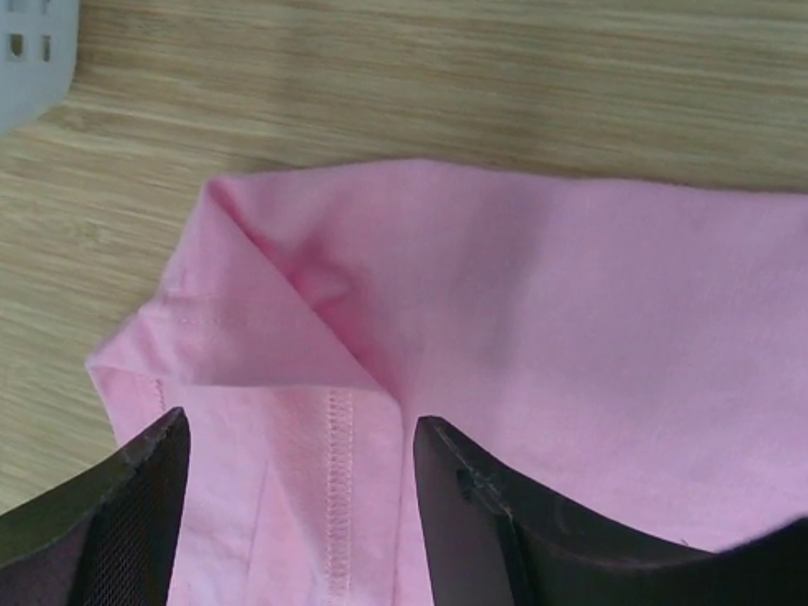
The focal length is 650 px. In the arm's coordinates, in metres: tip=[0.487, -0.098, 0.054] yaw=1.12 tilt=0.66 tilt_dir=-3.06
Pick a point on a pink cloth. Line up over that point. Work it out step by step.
Pink cloth: at (632, 338)
Spot straight below the gripper: (348, 382)
Error right in the picture ≈ 0.069 m
Error up in the picture ≈ 0.019 m
Picture right, in the arm's axes = (cos(yaw), sin(yaw)) = (cos(1.12), sin(1.12)) = (0.436, 0.900)
Picture up, in the arm's axes = (-sin(yaw), cos(yaw)) = (-0.900, 0.436)
Move = error right × picture right + error up × picture up = 0.069 × (0.436, 0.900) + 0.019 × (-0.900, 0.436) = (0.013, 0.070) m
New position = tip + move = (0.487, -0.098) + (0.013, 0.070) = (0.500, -0.028) m
Distance to move = √(0.013² + 0.070²) = 0.071 m
Lined up to begin with (within 0.02 m)? 0.071 ≥ 0.02, so no
